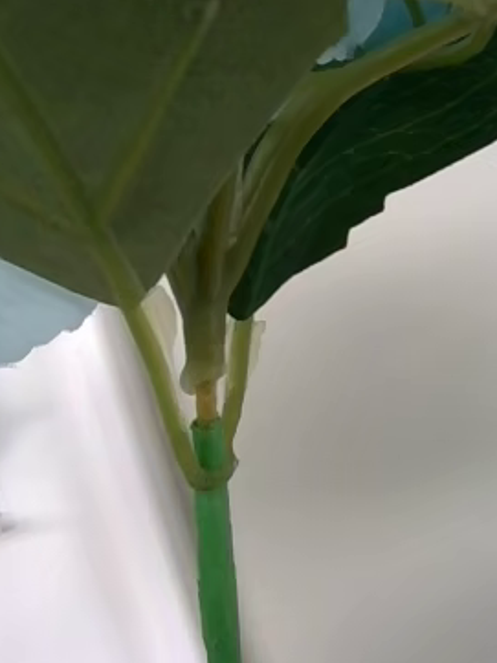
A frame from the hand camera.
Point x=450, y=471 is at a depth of 30.6 centimeters.
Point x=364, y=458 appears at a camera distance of 30.6 centimeters.
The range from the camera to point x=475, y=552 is 30.6 centimeters.
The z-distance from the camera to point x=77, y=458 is 30.1 centimeters.
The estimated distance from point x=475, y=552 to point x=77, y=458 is 17.4 centimeters.
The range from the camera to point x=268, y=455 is 30.7 centimeters.
